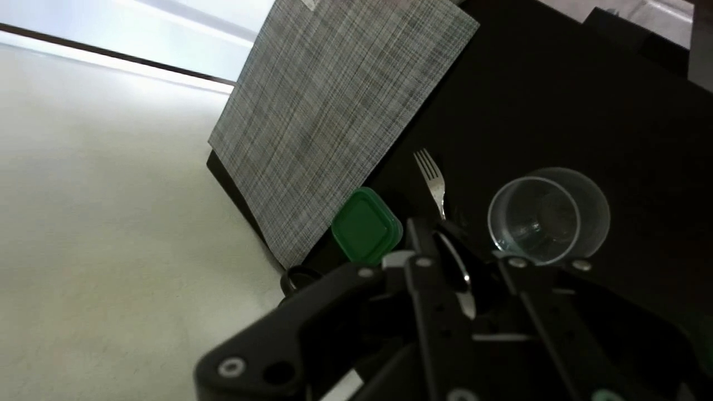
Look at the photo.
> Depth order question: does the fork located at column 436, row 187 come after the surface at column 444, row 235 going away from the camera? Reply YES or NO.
YES.
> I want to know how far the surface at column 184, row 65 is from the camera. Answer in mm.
1131
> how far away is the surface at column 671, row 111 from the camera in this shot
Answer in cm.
36
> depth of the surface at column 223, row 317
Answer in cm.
55
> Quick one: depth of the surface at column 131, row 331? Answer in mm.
470
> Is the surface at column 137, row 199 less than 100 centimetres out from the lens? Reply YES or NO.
YES.
